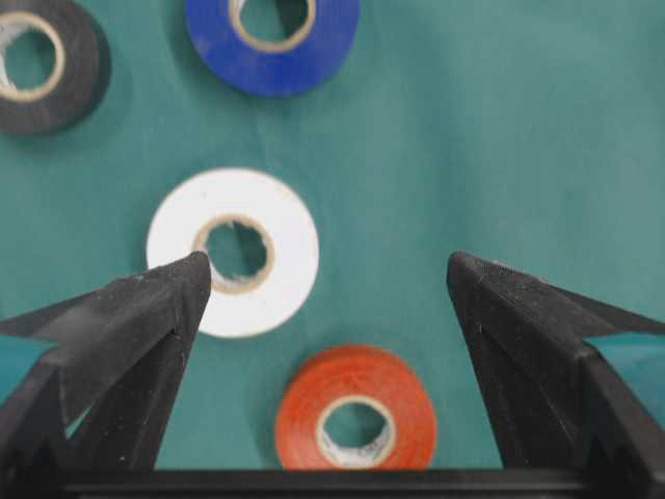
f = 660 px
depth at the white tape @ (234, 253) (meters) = 0.317
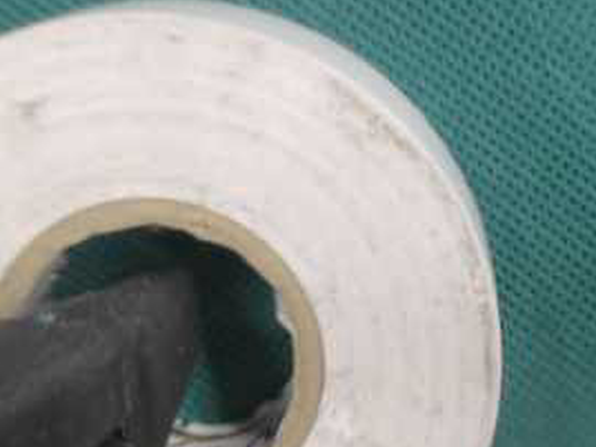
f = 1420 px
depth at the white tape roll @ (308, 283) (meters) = 0.155
